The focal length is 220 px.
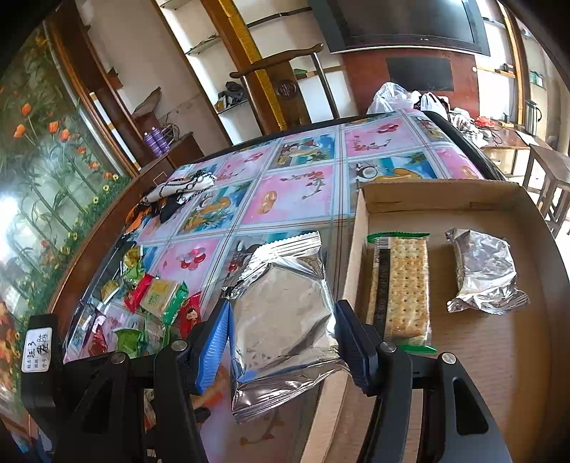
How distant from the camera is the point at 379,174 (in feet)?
0.910

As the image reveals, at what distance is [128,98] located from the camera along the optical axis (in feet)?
4.029

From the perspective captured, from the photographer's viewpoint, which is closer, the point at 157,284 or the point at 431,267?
the point at 431,267

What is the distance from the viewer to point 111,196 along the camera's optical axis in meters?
1.045

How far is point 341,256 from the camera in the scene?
0.702ft

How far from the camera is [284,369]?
0.088 metres

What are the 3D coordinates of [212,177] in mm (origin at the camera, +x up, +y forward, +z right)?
(148, 443, -150)

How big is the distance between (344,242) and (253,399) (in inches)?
6.99

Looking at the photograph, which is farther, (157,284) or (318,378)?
(157,284)

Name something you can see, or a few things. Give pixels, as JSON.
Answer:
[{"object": "white sticker", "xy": [37, 351]}]

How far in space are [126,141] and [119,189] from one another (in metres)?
0.495

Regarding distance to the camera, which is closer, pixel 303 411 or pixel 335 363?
pixel 335 363

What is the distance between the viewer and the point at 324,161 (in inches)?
13.78

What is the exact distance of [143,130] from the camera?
123.2 centimetres

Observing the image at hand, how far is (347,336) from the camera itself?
0.292ft

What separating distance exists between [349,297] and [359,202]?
10.0cm

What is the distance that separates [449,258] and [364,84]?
1.461 m

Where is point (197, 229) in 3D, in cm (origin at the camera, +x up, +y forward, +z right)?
(2.8, 35.1, -14.2)
